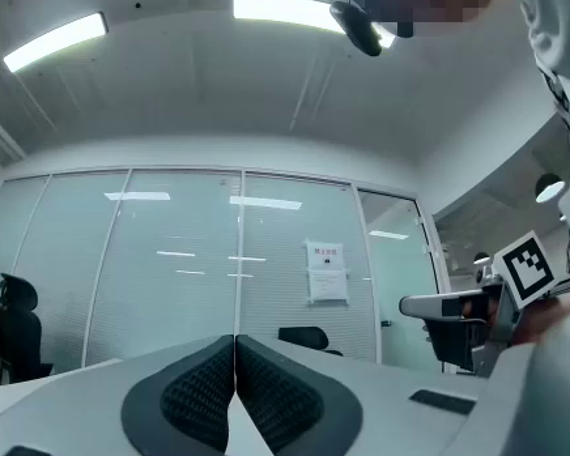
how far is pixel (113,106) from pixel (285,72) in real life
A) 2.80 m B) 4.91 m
A
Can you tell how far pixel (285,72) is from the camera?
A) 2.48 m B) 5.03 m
A
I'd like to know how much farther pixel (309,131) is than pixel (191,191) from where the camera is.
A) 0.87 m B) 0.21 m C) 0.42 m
A
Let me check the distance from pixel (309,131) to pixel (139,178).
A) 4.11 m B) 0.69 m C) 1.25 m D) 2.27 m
D
